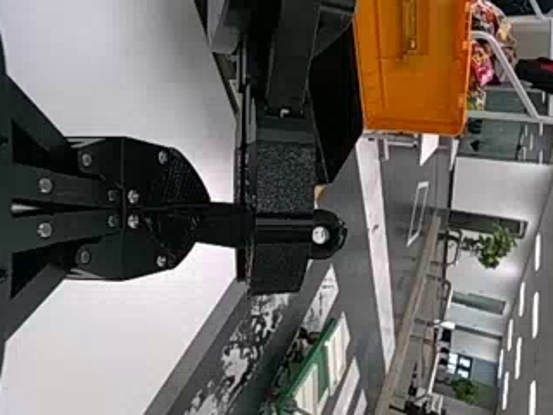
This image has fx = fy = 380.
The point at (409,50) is 22.4 cm above the work surface.
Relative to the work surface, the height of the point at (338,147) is 12.2 cm.
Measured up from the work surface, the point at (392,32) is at 19.4 cm.
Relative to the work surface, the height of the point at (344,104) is 11.4 cm.
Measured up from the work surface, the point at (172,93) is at 0.0 cm.
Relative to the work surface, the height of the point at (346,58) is 12.9 cm.
